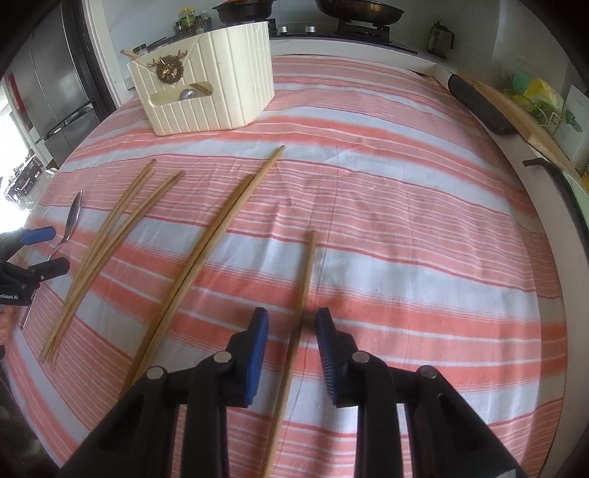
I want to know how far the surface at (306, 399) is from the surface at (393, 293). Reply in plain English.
The Euclidean distance from the surface at (306, 399) to the surface at (393, 293) measures 80 mm.
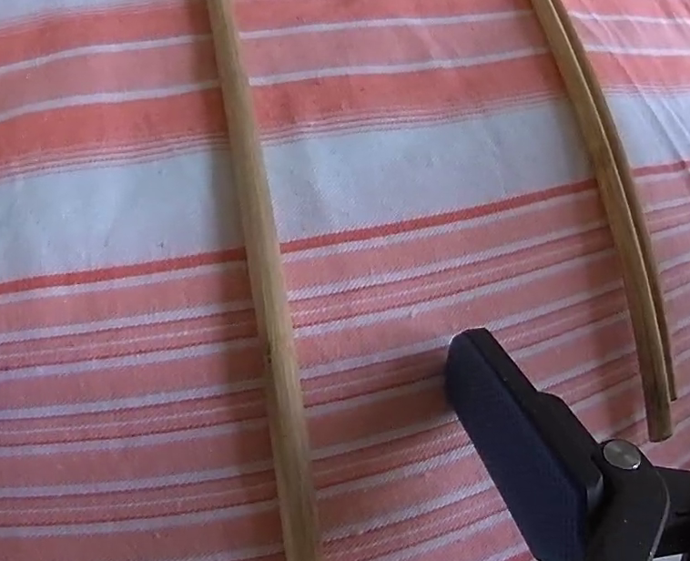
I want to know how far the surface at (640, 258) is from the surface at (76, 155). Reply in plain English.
The Euclidean distance from the surface at (640, 258) to the surface at (76, 155) measures 148 mm.
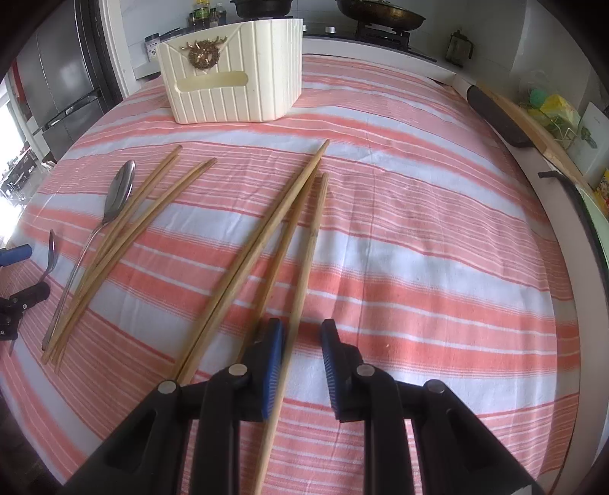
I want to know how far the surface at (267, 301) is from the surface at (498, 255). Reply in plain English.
The Euclidean distance from the surface at (267, 301) to the surface at (498, 255) measures 195 mm.
